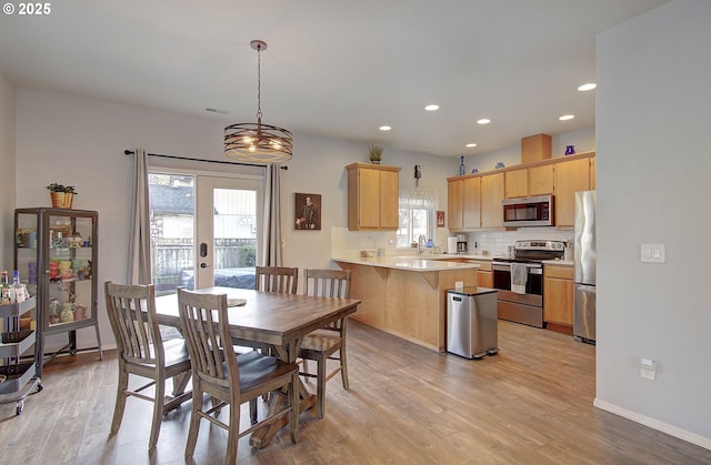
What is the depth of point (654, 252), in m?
2.377
